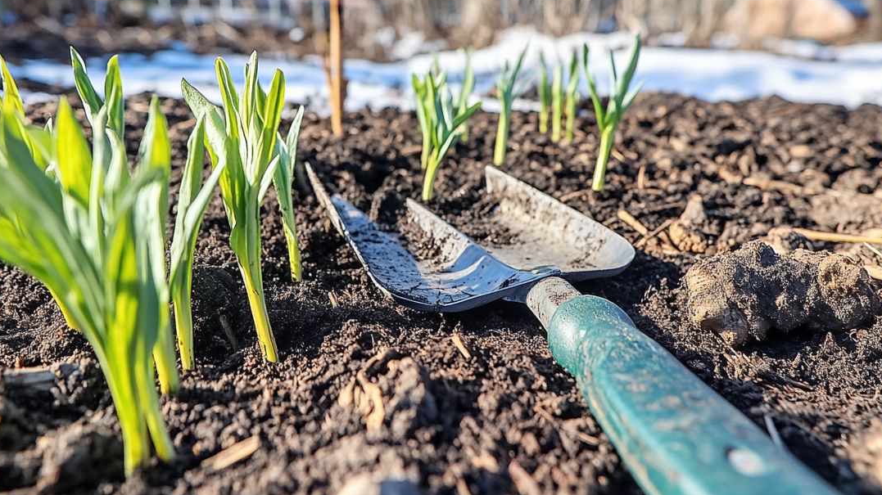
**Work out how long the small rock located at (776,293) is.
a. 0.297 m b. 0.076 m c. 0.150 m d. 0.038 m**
b.

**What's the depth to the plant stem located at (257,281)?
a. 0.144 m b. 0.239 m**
b.

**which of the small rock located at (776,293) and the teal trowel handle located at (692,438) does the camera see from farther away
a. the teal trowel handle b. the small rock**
b.

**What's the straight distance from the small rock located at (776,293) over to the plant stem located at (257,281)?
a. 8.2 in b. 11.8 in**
a.

